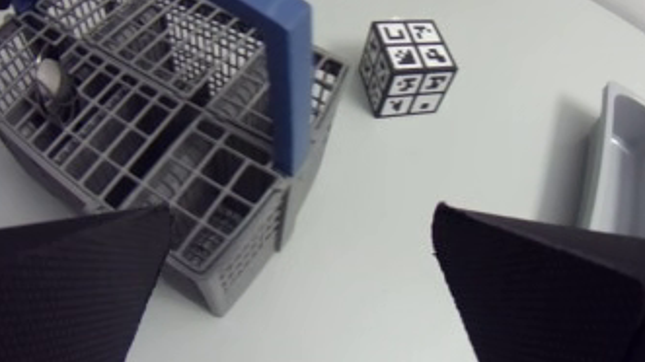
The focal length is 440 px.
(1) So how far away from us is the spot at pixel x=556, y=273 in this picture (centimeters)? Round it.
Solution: 6 cm.
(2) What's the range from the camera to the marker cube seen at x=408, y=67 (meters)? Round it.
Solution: 0.33 m.
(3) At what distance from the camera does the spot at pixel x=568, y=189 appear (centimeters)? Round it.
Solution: 37 cm.
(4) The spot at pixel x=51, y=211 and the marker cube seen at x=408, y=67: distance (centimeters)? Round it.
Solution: 30 cm.
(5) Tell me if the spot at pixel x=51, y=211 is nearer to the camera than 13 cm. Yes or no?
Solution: No.
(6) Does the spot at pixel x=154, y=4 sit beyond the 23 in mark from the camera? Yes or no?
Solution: No.
